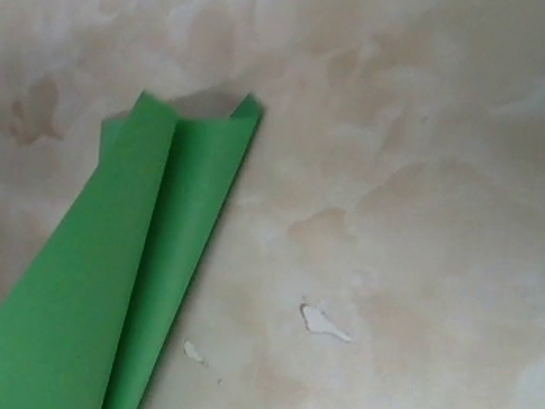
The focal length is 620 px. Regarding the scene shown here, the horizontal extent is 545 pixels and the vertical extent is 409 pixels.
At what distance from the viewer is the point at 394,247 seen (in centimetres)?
15.2

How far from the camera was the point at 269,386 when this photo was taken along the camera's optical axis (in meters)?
0.177

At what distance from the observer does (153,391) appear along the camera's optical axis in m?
0.211

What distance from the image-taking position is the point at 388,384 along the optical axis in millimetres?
153

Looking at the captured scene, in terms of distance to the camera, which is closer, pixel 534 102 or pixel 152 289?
pixel 534 102

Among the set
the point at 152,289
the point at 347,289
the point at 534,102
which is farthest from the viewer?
the point at 152,289

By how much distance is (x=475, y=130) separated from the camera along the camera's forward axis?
0.138 m

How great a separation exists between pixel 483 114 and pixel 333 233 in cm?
4.7

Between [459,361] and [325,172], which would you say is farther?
[325,172]

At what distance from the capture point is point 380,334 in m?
0.155

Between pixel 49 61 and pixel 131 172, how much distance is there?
0.102 meters

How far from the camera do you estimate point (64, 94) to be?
241 mm

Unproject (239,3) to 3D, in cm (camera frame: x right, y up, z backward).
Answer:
(-1.0, 5.9, -18.1)

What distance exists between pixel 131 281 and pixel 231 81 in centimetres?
6.8

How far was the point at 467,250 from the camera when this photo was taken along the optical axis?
0.140 metres

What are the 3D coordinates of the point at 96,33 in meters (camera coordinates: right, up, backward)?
(-0.066, 0.064, -0.226)

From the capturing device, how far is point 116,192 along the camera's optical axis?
17.3 centimetres

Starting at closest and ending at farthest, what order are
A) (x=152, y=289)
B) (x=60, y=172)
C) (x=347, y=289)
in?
(x=347, y=289) → (x=152, y=289) → (x=60, y=172)

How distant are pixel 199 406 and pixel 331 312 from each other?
63 millimetres

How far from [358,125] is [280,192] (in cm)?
3.0

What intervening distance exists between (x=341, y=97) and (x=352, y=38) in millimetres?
15

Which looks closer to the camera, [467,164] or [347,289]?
[467,164]

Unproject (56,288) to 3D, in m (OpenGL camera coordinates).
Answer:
(-0.060, -0.023, -0.167)
